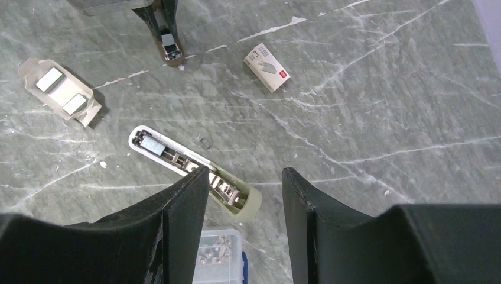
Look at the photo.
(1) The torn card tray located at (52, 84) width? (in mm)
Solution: roughly 42 mm
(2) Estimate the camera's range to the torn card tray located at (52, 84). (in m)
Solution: roughly 0.276 m
